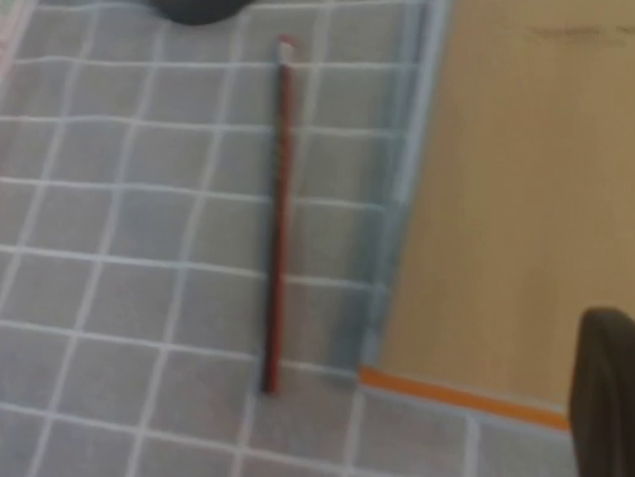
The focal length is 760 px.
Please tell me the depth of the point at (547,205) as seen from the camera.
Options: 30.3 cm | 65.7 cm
30.3 cm
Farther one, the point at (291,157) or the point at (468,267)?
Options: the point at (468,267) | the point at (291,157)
the point at (291,157)
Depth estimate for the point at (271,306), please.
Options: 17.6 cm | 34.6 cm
34.6 cm
